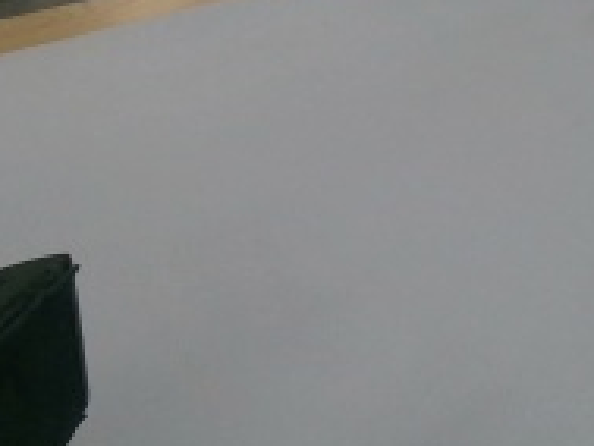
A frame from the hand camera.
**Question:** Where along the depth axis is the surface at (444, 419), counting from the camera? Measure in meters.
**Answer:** about 0.193 m

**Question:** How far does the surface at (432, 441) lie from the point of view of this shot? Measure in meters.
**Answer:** about 0.187 m

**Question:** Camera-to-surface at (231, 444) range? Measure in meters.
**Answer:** about 0.187 m

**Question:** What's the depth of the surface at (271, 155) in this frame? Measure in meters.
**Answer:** about 0.297 m

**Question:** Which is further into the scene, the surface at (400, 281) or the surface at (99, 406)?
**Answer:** the surface at (400, 281)

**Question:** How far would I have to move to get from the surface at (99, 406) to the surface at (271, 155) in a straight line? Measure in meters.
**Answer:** about 0.137 m

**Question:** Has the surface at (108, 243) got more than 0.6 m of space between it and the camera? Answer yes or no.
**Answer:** no

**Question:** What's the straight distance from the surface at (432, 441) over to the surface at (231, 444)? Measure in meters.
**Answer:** about 0.056 m

